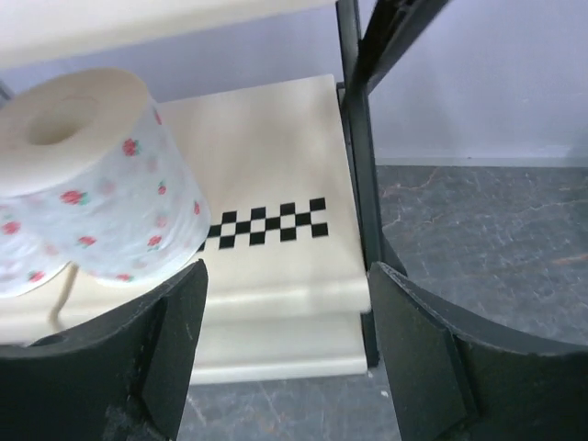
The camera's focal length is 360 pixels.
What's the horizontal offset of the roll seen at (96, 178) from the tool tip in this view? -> 10.0cm to the left, approximately.
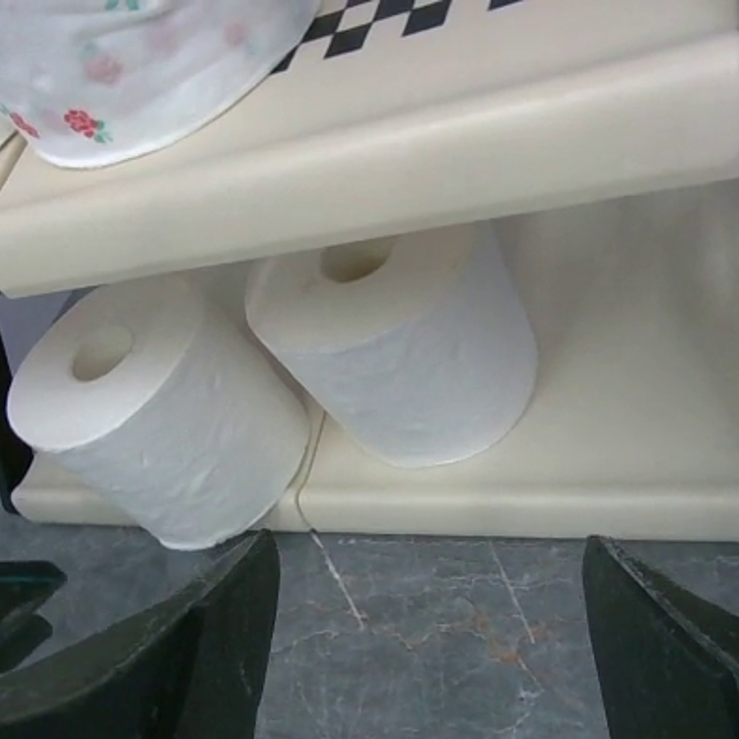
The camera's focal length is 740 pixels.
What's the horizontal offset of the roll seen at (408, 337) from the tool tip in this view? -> 1.0cm to the left, approximately.
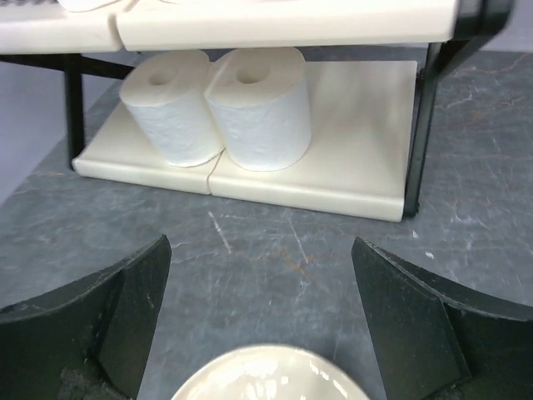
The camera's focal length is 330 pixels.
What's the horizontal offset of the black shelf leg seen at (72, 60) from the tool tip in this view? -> 25.6cm to the left, approximately.
